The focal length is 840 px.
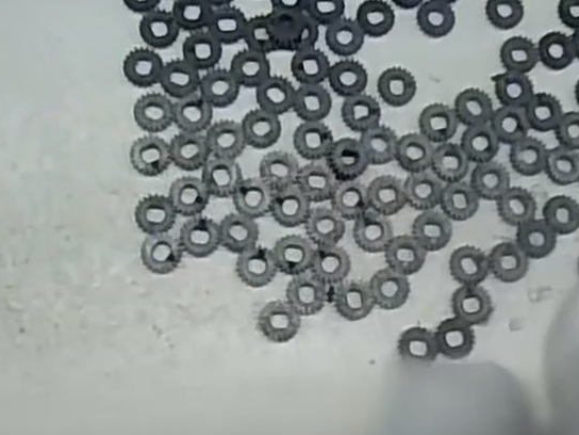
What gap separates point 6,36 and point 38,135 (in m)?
0.029

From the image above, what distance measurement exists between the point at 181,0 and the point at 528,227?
0.372 feet

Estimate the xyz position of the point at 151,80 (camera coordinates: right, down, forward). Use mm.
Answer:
(-37, -37, 226)

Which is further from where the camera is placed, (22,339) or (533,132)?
(533,132)

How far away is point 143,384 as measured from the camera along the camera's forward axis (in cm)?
21.1

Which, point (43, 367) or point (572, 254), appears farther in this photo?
point (572, 254)

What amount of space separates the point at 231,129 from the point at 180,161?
0.016 meters

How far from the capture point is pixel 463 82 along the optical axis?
0.776 feet

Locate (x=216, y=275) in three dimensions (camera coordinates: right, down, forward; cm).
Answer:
(-1.9, 1.5, 22.1)

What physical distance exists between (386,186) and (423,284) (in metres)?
0.028

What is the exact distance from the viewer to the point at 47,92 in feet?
0.734

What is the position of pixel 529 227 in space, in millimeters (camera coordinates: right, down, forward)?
(66, 3, 232)

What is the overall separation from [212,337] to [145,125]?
2.33 inches

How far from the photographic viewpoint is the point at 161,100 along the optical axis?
0.226 m

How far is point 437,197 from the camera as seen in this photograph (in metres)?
0.230

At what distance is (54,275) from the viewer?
21.5 centimetres

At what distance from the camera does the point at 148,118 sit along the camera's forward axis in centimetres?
22.5

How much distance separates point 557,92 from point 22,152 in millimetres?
147

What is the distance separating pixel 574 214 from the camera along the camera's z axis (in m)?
0.234

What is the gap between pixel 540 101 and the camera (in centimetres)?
23.7
